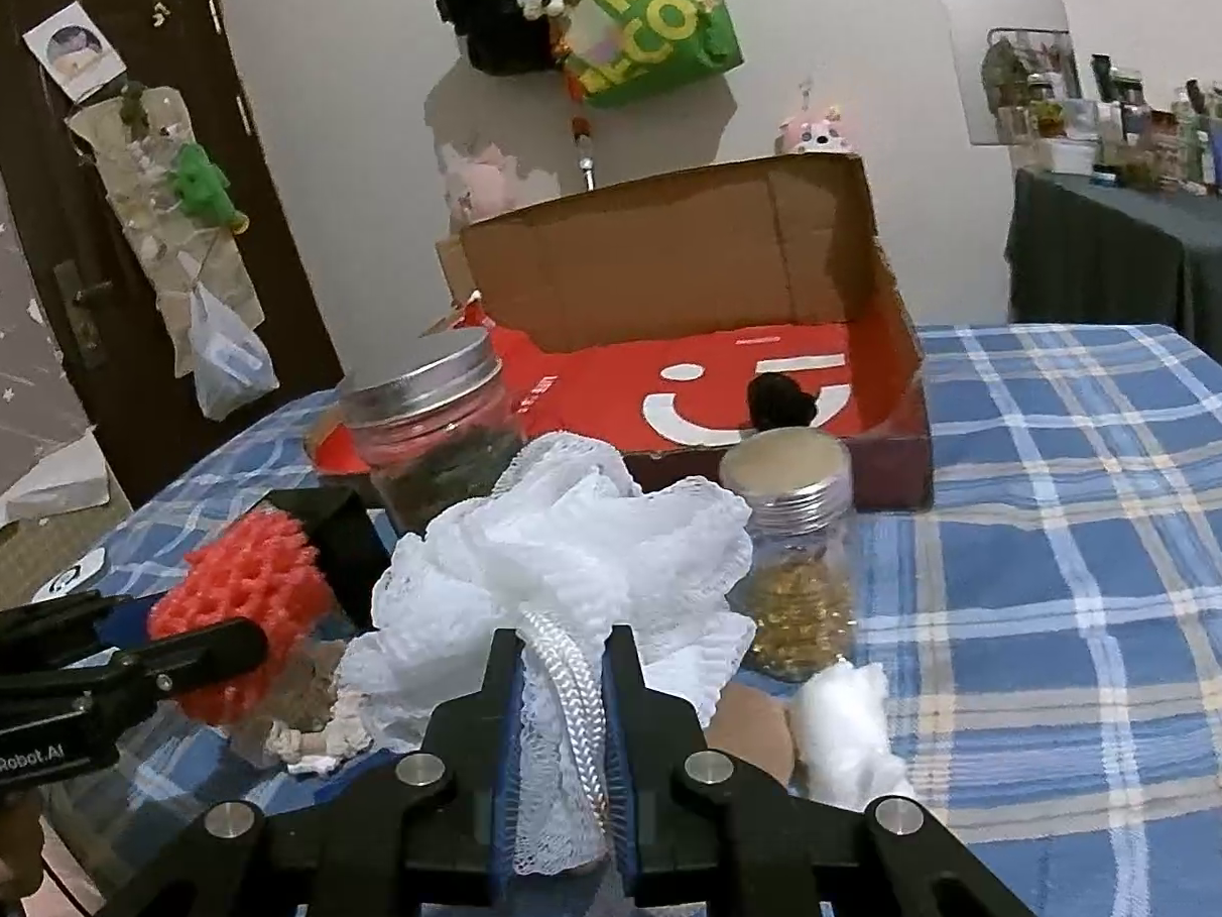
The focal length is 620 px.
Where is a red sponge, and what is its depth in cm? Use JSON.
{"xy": [257, 569], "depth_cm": 18.9}
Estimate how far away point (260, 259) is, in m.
1.520
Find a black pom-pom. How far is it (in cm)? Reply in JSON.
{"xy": [777, 400], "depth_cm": 31.4}
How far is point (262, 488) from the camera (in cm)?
49.9
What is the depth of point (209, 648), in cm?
16.6
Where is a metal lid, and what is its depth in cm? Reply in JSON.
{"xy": [437, 369], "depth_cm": 18.4}
